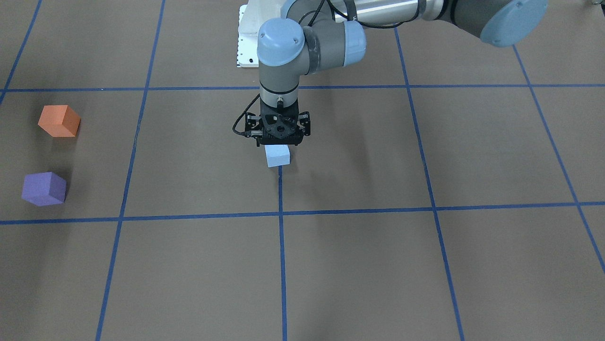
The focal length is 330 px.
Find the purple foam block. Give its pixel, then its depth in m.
(41, 189), 0.777 m
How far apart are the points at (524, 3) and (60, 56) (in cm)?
122.5
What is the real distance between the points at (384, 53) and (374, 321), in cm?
80.3
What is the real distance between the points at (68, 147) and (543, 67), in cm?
146.1
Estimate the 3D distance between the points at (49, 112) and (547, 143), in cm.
138.1
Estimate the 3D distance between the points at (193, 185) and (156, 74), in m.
0.394
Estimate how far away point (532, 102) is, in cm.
101.9
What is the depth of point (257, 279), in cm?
76.6
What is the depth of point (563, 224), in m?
0.857
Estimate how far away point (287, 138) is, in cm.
61.9
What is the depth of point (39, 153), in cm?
86.7
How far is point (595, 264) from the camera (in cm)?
81.5
